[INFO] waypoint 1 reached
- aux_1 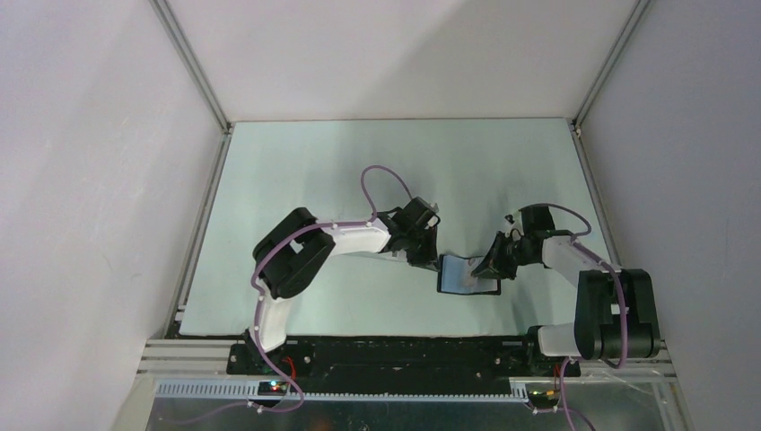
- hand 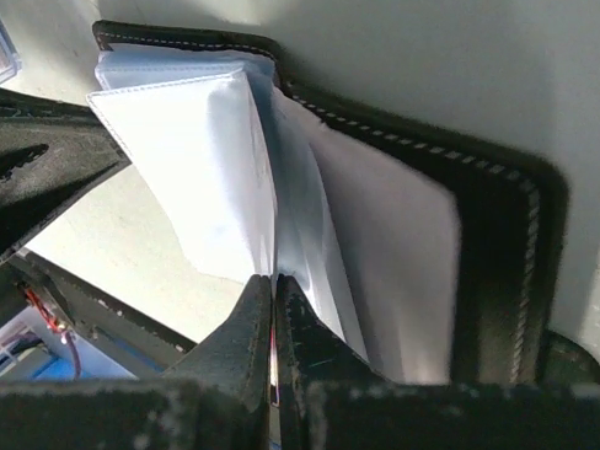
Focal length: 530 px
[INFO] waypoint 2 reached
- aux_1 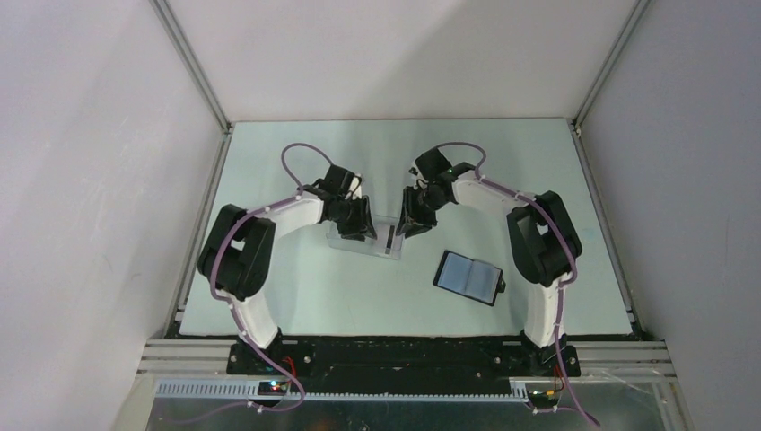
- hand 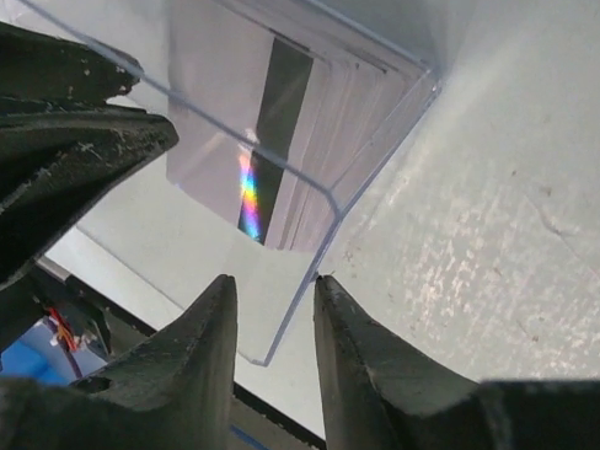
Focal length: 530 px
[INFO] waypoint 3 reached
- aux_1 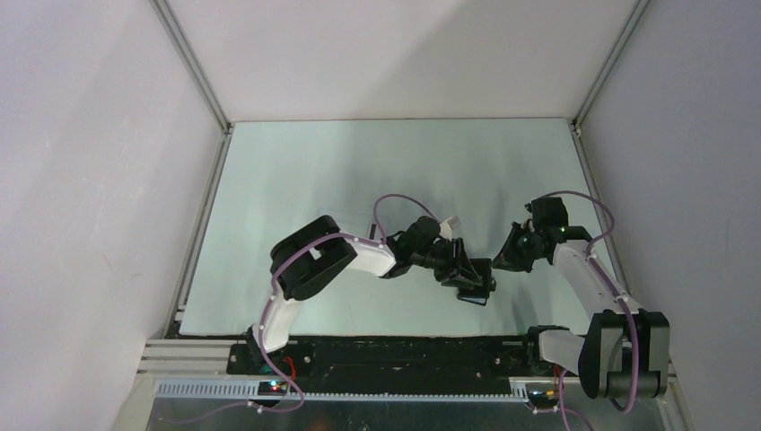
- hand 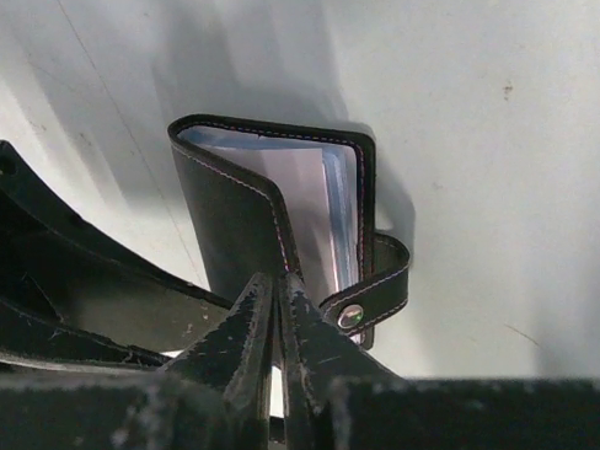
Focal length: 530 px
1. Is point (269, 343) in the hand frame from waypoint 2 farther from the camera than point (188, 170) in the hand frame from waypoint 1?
yes
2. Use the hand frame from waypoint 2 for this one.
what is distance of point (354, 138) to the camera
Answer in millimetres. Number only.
170
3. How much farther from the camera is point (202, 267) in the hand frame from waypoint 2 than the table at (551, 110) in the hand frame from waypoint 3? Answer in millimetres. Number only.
148
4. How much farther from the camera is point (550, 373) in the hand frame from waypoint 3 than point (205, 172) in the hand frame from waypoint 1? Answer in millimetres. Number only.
38
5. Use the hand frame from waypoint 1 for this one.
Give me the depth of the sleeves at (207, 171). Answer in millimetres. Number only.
164
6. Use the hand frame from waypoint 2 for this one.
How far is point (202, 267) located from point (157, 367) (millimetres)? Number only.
218
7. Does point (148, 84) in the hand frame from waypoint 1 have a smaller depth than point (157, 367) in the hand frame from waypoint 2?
no
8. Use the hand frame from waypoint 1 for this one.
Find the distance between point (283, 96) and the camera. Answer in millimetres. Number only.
136
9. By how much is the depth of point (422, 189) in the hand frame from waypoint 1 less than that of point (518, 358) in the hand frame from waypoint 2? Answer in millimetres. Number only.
73
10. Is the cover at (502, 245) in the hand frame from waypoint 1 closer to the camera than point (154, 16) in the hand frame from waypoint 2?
yes
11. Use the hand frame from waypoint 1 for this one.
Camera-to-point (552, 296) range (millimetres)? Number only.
127
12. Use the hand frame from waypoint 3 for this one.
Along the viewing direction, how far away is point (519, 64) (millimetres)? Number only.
146
